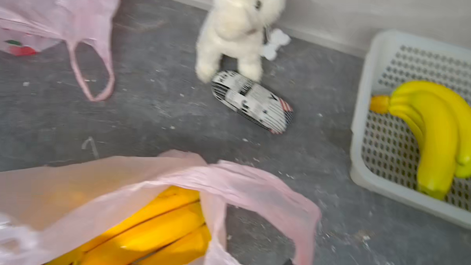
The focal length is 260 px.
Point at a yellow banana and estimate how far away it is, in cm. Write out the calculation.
Pixel: (162, 229)
Edges: (131, 227), (146, 255)
Size in pixels = sqrt((146 - 131)^2 + (255 - 227)^2) = 32 px
Actual size ≈ 3.8 cm
Distance from the camera = focal length * actual size / size in pixels = 260 * 3.8 / 32 = 30.9 cm
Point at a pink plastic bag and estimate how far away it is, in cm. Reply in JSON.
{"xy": [24, 6], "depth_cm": 52.0}
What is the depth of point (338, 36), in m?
0.57
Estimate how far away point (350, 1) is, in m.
0.51
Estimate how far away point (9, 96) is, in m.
0.54
